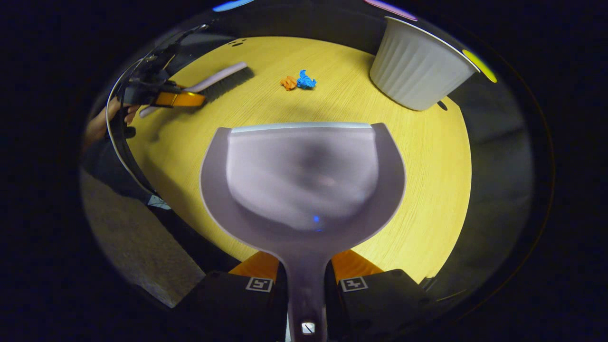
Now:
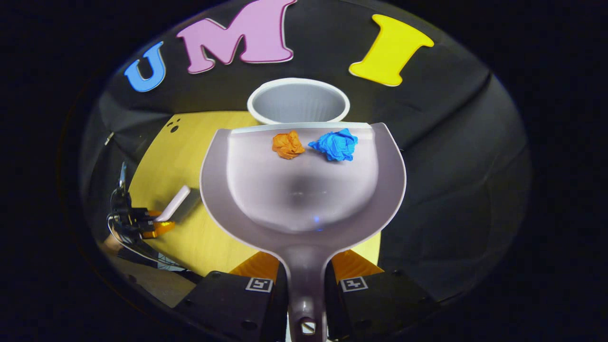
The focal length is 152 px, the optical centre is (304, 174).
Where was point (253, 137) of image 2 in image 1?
moved
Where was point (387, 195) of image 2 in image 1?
moved
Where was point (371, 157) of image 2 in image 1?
moved
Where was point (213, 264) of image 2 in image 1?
hidden
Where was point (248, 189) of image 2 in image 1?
moved
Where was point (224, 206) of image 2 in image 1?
moved
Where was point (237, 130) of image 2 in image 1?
moved
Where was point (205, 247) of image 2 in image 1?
hidden
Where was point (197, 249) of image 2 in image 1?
hidden
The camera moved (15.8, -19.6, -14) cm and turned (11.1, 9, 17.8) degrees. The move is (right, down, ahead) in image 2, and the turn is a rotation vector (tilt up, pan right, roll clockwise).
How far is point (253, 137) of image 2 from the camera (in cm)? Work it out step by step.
Match in image 1: it moved, so can't triangulate
Depth ≈ 18.0 cm
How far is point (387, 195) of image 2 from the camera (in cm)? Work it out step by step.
Match in image 1: it moved, so can't triangulate
Depth ≈ 13.1 cm
